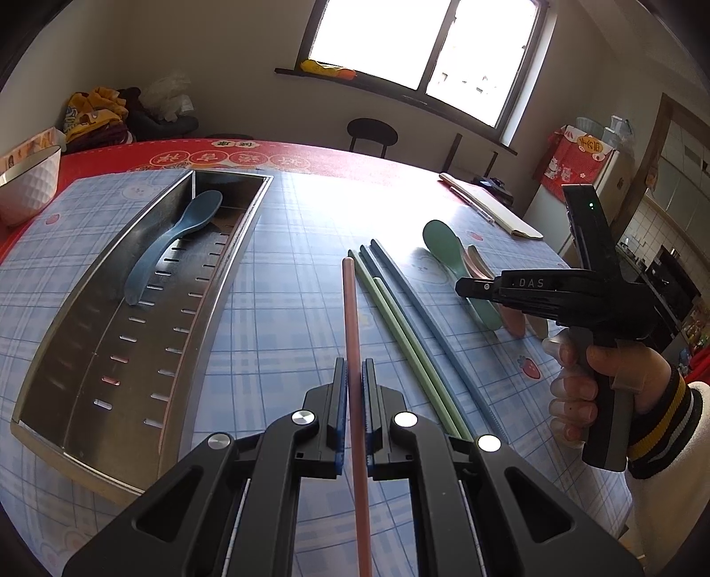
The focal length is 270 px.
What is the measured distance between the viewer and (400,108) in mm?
1126

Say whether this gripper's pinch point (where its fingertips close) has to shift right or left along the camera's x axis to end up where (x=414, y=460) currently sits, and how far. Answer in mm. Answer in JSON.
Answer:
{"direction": "right", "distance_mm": 18}

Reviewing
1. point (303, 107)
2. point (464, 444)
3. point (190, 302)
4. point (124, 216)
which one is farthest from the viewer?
point (303, 107)

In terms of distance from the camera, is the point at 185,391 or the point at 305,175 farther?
the point at 305,175

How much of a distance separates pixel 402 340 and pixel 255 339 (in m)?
0.100

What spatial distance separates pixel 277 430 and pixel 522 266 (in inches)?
17.02

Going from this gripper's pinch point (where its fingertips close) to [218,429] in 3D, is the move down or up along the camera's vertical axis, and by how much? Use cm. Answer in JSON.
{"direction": "down", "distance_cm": 3.3}

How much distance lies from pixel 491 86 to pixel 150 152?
6.190 feet

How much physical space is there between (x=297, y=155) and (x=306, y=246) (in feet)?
1.030

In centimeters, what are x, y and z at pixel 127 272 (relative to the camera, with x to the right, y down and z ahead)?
(-16.3, -1.7, 14.7)

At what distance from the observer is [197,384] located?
106 mm

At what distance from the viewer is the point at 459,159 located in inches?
55.56

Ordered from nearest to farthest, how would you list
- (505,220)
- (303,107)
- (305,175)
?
1. (305,175)
2. (505,220)
3. (303,107)

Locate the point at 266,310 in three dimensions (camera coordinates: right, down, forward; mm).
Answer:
(-59, 10, 181)

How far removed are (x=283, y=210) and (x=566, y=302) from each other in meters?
0.281

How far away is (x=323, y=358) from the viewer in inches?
6.52

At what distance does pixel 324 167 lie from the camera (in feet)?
1.452

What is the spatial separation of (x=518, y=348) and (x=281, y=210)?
0.286 m

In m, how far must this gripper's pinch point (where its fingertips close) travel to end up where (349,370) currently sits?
0.015

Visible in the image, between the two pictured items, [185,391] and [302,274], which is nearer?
[185,391]

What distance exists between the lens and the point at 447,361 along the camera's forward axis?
191 millimetres

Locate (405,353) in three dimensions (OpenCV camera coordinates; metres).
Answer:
(0.036, 0.040, 0.184)

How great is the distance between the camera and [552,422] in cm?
16.1

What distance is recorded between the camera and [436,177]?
0.631 m

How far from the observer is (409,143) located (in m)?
1.280

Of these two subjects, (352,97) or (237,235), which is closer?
(237,235)

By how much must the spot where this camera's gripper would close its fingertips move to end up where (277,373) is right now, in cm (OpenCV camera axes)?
(-4.3, 1.0, 1.8)
